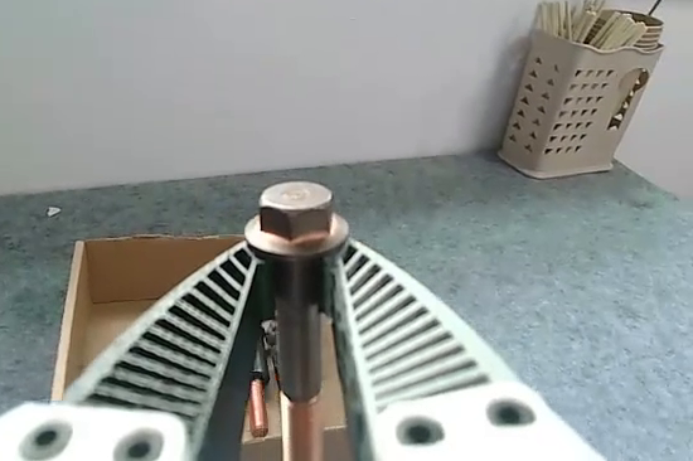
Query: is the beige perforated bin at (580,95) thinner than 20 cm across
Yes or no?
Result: Yes
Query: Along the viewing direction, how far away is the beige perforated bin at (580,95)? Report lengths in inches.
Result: 24.5 in
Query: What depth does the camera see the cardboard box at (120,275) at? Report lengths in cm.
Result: 36.4 cm
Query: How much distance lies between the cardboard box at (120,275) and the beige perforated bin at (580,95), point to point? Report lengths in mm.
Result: 508 mm
